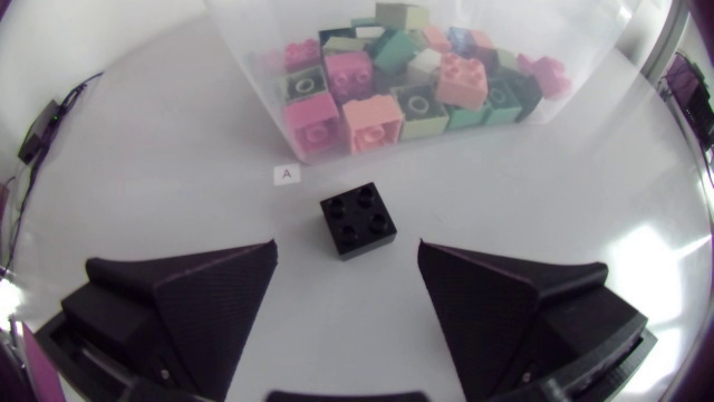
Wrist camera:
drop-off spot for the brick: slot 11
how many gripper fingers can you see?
two fingers
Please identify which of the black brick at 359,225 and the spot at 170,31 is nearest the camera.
Looks like the black brick at 359,225.
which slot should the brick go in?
slot 11
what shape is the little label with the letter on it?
it's a small rectangle.
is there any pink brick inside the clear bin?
yes, there are pink bricks in the bin.
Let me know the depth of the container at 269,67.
Depth: 3.6 inches.
